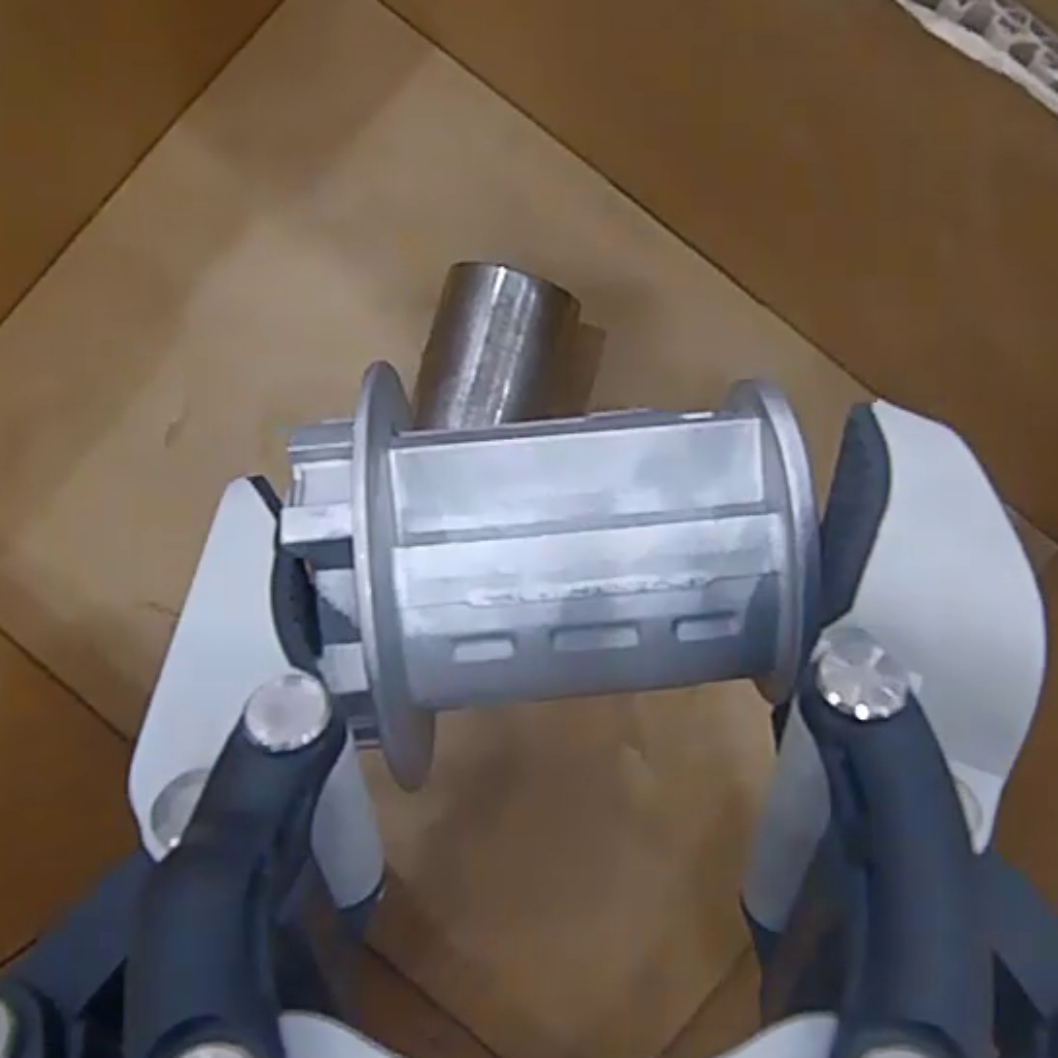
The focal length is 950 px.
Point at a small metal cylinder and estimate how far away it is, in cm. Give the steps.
Position in the image: (494, 366)
Endpoints: (426, 342), (569, 355)
Apparent size = √((569 - 426)² + (355 - 342)²) = 144 px
Real size ≈ 3.8 cm
Depth = focal length · real size / apparent size = 950 · 3.8 / 144 = 25.1 cm
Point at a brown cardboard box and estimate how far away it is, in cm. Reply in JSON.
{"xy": [105, 37], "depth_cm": 23.3}
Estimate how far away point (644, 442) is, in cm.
11.2
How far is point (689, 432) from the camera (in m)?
0.112
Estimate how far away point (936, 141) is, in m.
0.155
